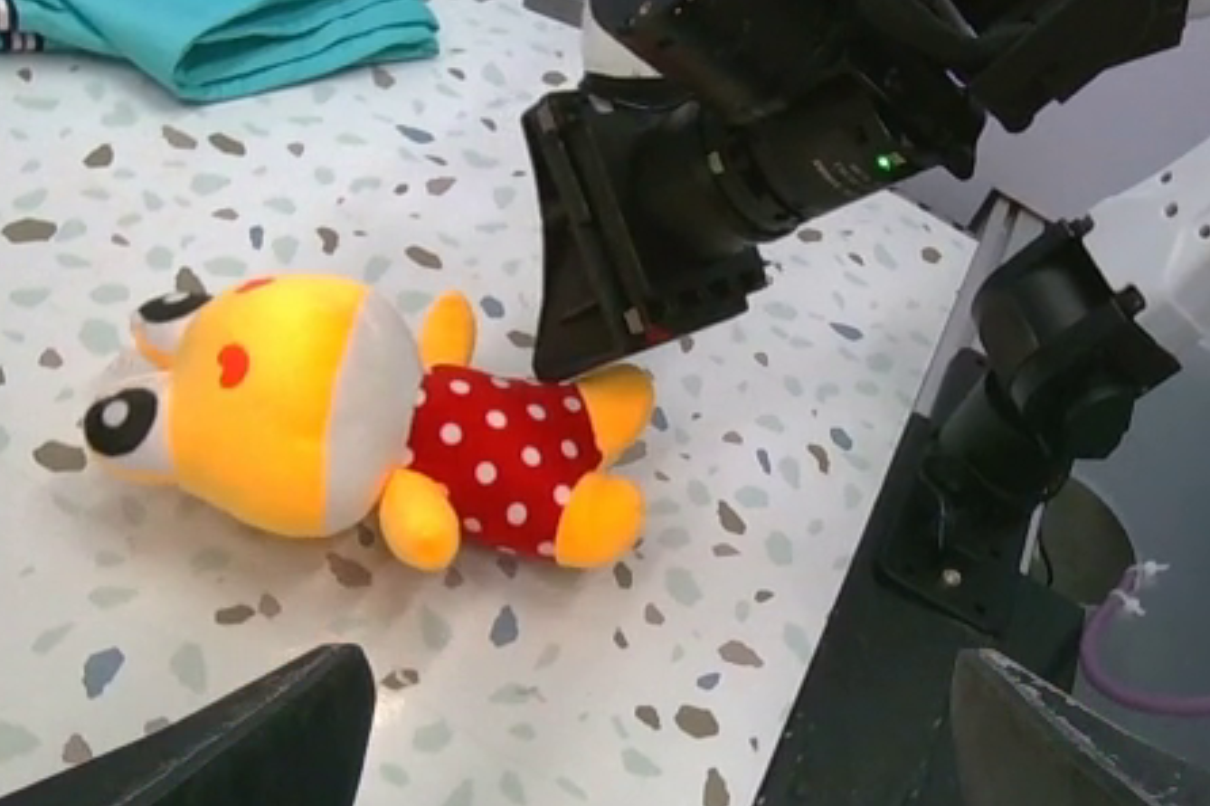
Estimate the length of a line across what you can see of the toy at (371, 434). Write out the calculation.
Real span ≈ 8.4 cm
Edge pixels: (348, 528), (401, 315)
Apparent span = sqrt((401 - 348)^2 + (528 - 315)^2) = 219 px
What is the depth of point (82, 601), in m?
0.38
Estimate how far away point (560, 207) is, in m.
0.40
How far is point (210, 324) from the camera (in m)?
0.37
